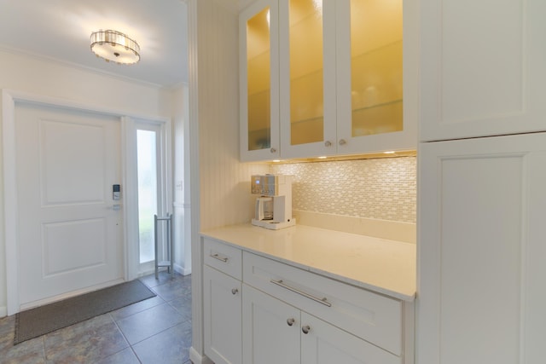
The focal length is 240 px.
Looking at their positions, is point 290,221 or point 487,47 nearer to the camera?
point 487,47

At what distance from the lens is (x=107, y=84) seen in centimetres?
262

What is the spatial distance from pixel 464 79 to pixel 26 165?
3.25m

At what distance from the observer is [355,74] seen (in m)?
1.15

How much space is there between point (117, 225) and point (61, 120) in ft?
4.03

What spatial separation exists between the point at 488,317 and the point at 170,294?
2682mm

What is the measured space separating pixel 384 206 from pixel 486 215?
76 centimetres

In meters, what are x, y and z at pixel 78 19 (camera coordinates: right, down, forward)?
(-1.39, -1.16, 1.71)

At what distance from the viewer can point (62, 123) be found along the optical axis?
2430 mm

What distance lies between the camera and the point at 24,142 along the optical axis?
2.23m

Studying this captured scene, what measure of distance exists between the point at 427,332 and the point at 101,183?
309cm

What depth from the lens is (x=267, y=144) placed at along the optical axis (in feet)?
5.17

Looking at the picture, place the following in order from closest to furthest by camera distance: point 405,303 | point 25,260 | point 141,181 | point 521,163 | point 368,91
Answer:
point 521,163 < point 405,303 < point 368,91 < point 25,260 < point 141,181

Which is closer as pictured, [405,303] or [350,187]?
[405,303]

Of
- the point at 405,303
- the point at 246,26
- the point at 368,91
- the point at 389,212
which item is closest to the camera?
the point at 405,303

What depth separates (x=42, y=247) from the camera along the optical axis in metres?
2.35

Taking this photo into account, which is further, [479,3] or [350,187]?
[350,187]

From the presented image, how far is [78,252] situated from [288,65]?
2.84 m

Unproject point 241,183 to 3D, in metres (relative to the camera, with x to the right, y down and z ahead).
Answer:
(-0.24, 0.01, 1.81)

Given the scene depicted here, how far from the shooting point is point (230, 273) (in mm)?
1340

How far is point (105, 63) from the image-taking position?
7.88 feet

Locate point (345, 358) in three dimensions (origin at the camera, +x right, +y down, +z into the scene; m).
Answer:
(0.26, 0.64, 0.87)

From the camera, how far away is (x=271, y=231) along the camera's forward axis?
157cm
